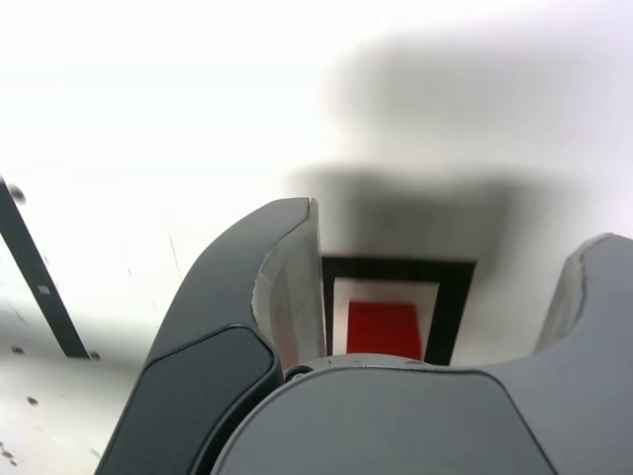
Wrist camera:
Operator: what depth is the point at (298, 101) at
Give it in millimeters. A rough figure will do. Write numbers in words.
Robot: One hundred eighty millimetres
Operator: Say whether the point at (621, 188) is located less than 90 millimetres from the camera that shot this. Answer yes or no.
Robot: No
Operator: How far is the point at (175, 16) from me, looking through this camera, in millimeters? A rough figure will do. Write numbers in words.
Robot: One hundred sixty-six millimetres
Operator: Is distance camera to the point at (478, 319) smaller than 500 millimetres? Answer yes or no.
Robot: Yes
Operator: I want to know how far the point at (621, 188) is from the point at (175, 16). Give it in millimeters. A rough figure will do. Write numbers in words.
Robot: Two hundred twenty-three millimetres
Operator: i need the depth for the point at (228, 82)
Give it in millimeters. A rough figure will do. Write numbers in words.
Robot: One hundred seventy-eight millimetres
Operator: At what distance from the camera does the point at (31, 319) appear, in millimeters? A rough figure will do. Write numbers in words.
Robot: Two hundred seventy-nine millimetres
